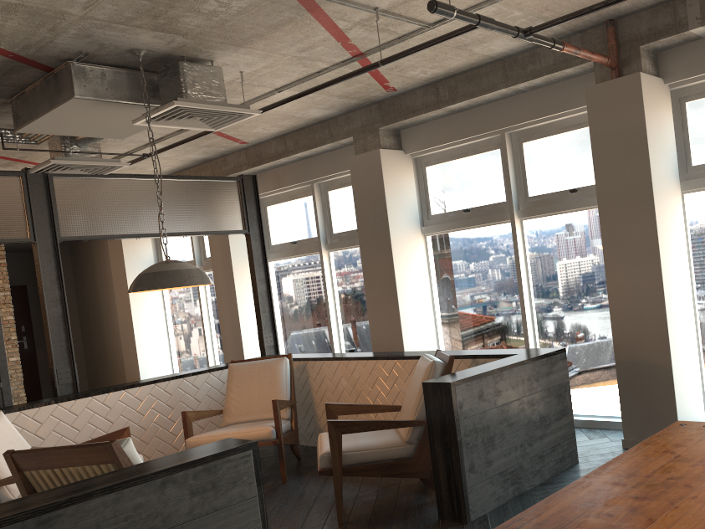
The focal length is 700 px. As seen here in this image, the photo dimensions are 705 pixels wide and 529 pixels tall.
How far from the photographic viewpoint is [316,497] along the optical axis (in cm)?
505

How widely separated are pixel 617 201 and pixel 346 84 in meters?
2.54

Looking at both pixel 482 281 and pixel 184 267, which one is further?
pixel 482 281

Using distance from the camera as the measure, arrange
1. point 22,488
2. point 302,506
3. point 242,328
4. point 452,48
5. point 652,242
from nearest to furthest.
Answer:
point 22,488, point 652,242, point 302,506, point 452,48, point 242,328

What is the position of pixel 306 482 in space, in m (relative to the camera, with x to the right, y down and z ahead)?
(-0.32, 1.64, 5.49)

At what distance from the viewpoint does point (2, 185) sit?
270 inches

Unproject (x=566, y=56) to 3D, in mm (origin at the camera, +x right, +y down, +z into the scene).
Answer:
(1578, -1579, 5078)

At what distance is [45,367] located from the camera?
14081 mm

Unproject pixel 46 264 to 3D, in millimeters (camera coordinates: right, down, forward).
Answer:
(-2539, 7, 6970)

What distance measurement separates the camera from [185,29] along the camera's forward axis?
4700 millimetres

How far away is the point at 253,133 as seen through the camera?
7752mm

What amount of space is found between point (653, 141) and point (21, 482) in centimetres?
404

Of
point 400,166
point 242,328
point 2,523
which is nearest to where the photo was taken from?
point 2,523

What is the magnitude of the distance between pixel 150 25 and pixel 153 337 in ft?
23.8

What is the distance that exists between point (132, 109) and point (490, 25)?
2875 millimetres

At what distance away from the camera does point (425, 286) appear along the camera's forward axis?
22.7 feet

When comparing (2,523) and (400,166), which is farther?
(400,166)

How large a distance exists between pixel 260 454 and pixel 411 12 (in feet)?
13.7

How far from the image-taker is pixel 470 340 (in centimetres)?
666

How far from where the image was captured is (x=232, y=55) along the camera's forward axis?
522cm

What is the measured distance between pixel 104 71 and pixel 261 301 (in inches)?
133

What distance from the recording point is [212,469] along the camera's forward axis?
3.08 m

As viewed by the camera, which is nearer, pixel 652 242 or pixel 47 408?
pixel 652 242
